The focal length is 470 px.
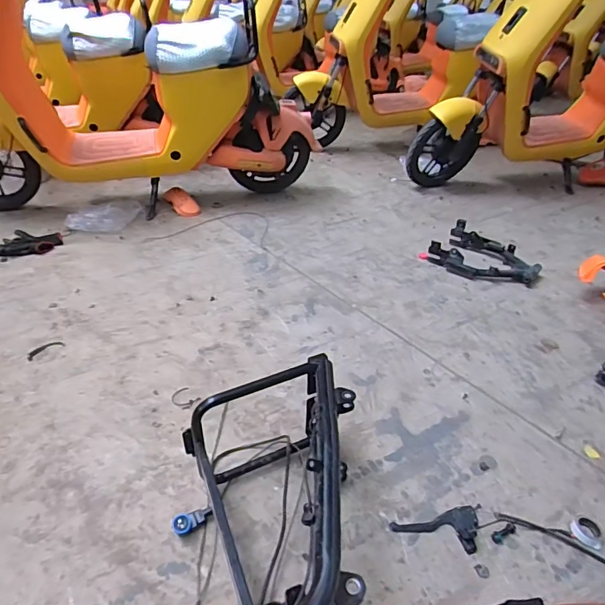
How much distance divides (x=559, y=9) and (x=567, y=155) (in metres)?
0.733

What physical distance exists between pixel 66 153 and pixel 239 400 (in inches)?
48.78

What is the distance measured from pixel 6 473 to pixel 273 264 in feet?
3.142

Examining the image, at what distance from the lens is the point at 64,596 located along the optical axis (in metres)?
0.723

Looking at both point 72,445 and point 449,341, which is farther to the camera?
point 449,341

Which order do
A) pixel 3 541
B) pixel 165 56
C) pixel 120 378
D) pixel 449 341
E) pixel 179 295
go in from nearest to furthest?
pixel 3 541, pixel 120 378, pixel 449 341, pixel 179 295, pixel 165 56

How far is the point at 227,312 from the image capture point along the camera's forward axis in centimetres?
134.5

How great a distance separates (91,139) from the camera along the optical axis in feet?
5.929

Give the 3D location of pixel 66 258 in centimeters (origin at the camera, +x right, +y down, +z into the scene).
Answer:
(-81.4, -15.3, 158.6)

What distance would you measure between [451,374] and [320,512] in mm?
660

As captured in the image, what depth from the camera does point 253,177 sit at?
2.043m

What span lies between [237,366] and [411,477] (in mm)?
486

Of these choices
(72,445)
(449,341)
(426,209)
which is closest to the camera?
(72,445)

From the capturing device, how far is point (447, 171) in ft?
6.879

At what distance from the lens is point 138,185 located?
2185 millimetres

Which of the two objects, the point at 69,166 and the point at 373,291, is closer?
the point at 373,291

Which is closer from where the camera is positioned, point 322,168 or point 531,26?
point 531,26

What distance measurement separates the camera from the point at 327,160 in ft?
8.138

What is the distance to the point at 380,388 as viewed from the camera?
1.117 metres

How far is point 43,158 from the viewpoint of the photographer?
5.641 ft

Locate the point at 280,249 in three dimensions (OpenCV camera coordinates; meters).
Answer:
(-0.082, -0.194, 1.685)

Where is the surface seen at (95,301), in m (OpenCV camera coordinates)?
(-0.626, -0.004, 1.388)

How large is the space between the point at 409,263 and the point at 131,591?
4.022 ft
